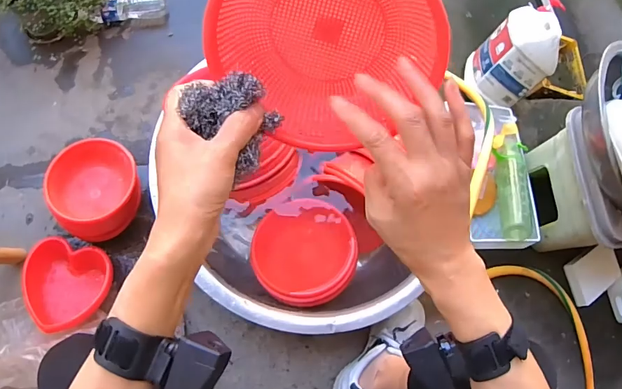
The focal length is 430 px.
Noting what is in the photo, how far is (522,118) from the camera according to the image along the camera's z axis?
1.000 metres

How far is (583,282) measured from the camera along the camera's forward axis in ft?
2.823

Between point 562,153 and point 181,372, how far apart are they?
786 millimetres

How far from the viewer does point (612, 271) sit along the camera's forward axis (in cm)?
87.6

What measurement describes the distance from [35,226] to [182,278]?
2.228 feet

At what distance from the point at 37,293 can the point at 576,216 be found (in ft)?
3.399

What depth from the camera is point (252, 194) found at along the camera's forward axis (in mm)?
706

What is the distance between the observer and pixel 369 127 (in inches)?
11.60

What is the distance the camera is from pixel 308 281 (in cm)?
81.0

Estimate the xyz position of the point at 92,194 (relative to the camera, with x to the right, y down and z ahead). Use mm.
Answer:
(-403, -7, 726)

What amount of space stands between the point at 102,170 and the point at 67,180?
2.76 inches

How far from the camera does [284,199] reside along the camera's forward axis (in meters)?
0.713

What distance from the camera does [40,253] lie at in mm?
676

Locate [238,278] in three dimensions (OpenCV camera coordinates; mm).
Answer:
(-141, 165, 825)

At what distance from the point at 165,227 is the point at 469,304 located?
8.88 inches

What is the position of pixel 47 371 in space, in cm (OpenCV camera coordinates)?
(-23.3, 15.4, 30.6)

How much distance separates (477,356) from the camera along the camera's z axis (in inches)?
11.59
